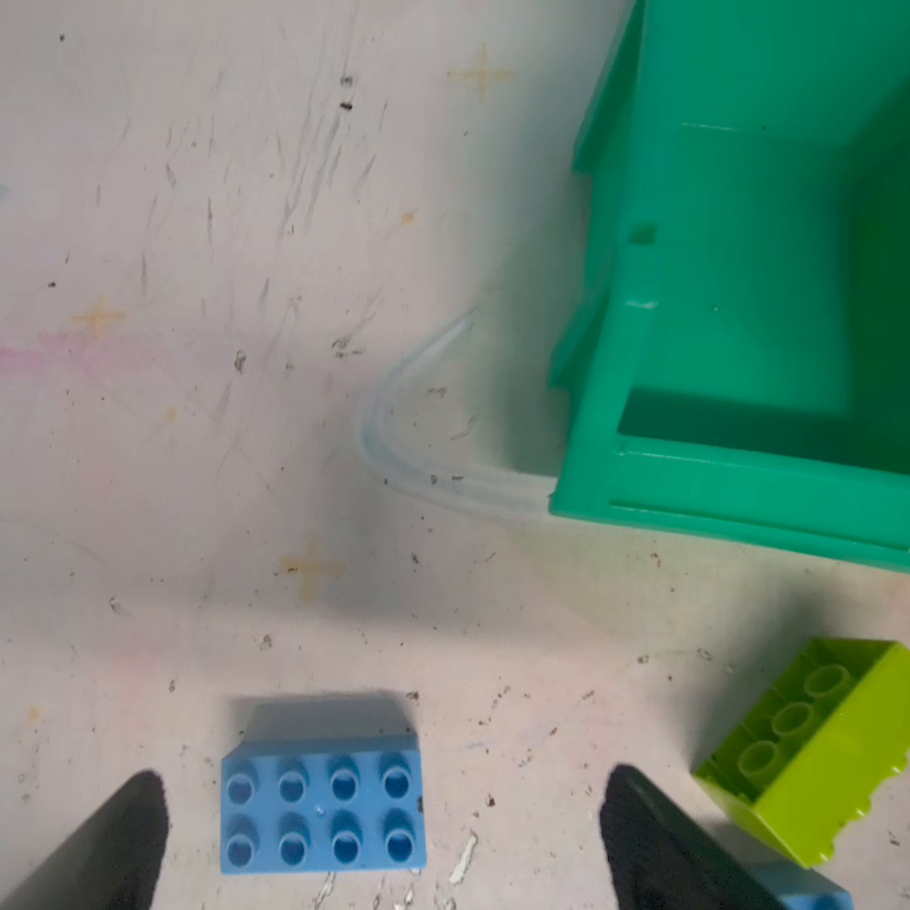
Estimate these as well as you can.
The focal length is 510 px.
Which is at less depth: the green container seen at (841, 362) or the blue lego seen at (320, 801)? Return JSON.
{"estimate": "blue lego"}
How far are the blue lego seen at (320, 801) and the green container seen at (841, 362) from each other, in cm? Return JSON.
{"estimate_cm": 24}
